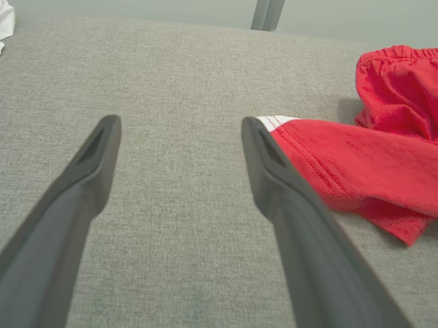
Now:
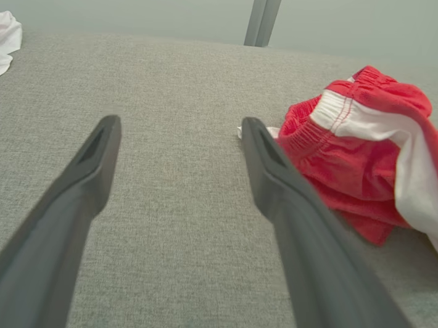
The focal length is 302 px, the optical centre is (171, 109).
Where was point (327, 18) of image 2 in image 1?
[339, 1]
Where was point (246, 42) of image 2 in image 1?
[253, 25]
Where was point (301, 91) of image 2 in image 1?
[316, 80]
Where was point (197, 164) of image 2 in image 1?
[204, 162]
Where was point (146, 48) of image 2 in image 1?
[148, 33]
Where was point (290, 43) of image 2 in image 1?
[299, 27]
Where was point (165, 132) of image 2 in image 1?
[169, 127]
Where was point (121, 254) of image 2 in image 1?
[119, 267]
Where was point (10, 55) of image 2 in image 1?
[2, 42]
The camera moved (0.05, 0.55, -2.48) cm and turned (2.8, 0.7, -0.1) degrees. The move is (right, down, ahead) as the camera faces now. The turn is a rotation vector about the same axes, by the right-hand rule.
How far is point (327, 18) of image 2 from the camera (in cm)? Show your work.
Same point in image 1: (339, 1)
Lens distortion: small
With the camera's turn undone = (339, 1) rotated by (-2.8, -0.7, 0.1) degrees = (332, 18)
Parallax in x = 332 - 327 = 5 px, too small to triangulate
Depth: about 78.2 cm
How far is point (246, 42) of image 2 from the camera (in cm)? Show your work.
Same point in image 1: (253, 25)
Lens distortion: small
With the camera's turn undone = (253, 25) rotated by (-2.8, -0.7, 0.1) degrees = (248, 41)
Parallax in x = 248 - 246 = 2 px, too small to triangulate
Depth: about 81.1 cm
